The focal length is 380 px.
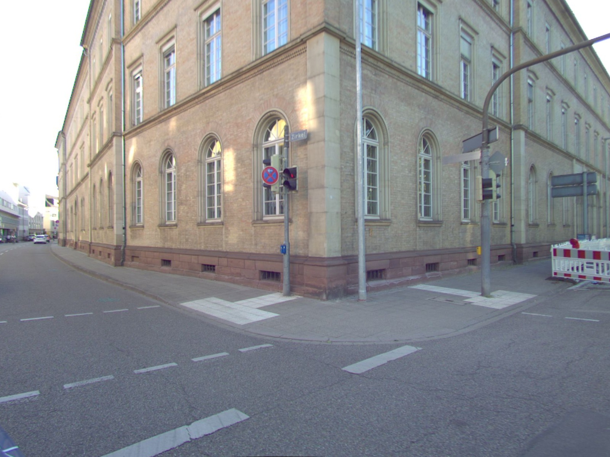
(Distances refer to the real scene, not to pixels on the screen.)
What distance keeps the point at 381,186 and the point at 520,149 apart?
33.5 feet

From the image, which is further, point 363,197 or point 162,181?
point 162,181

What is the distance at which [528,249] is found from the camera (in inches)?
680

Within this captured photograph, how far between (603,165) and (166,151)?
1351 inches

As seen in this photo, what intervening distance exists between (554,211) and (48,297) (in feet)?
77.3

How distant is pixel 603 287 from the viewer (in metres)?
13.1

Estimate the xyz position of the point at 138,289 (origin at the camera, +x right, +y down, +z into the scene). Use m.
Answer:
(-4.76, 1.70, 10.60)

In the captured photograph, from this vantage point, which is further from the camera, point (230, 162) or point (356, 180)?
point (230, 162)

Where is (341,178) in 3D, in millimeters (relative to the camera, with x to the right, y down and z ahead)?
(834, -1113, 8818)

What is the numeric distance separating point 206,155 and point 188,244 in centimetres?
303

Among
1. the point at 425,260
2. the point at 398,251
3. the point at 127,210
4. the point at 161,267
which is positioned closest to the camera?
the point at 398,251

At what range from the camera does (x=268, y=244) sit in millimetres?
9923

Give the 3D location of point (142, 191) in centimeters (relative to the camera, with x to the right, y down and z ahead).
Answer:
(-714, -159, 1622)

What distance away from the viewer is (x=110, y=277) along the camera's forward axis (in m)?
13.6

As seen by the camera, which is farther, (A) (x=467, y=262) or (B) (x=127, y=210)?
(B) (x=127, y=210)

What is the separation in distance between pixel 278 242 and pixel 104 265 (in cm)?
1323

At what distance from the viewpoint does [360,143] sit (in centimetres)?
832

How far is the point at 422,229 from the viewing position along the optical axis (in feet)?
38.0

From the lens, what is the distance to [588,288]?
1211cm

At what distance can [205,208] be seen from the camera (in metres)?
12.5

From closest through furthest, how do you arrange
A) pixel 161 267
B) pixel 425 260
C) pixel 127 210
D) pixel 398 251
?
1. pixel 398 251
2. pixel 425 260
3. pixel 161 267
4. pixel 127 210

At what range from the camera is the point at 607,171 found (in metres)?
31.8

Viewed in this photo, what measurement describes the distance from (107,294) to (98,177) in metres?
14.1
